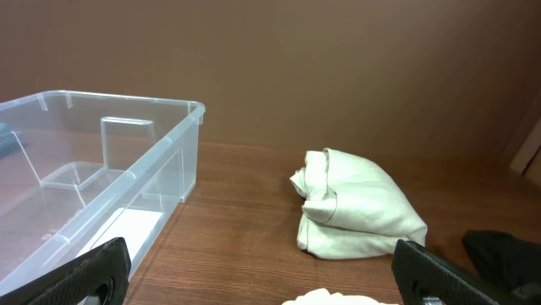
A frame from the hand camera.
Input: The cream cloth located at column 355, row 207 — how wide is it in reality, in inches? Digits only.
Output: 5.6
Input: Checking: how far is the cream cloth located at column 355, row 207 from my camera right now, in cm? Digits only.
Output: 32.8
